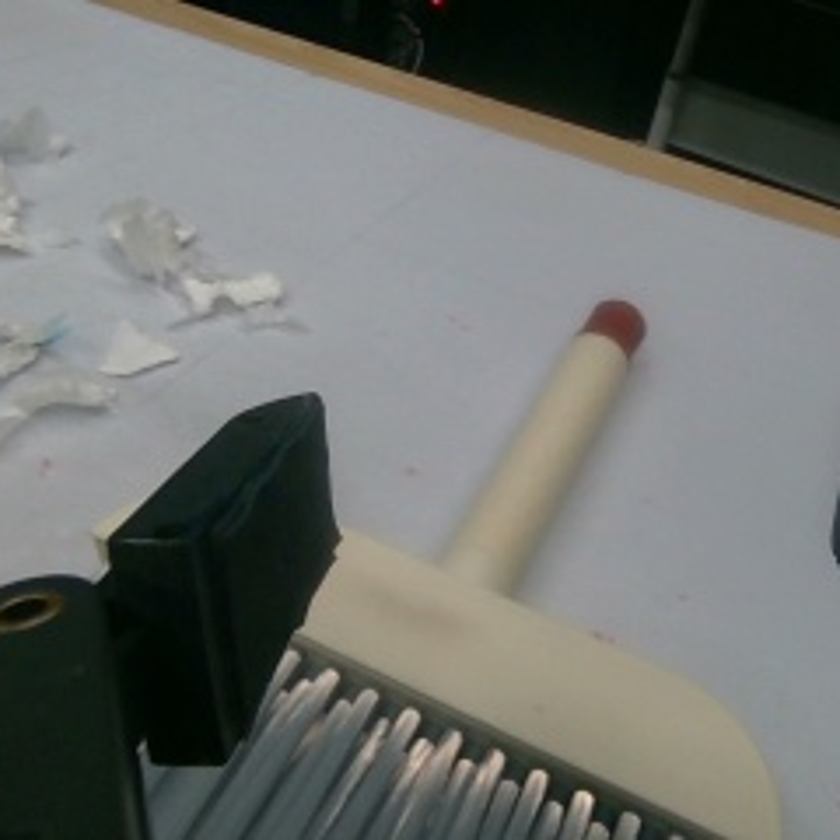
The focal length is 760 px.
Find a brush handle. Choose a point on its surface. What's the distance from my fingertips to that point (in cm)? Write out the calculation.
Where the fingertips would meet: at (584, 464), depth ≈ 11.2 cm
Brush handle: at (495, 537), depth ≈ 20.7 cm
Ahead = object depth - fingertip depth = 20.7 - 11.2 = 9.5 cm
Right of the fingertips ≈ -1.7 cm
Down from the fingertips ≈ 2.5 cm
Straight-line distance = √(ahead² + right² + down²) = √(9.5² + (-1.7)² + 2.5²) = 10.0 cm
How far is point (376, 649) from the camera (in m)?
0.165
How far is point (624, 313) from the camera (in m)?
0.287
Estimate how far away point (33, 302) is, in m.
0.261
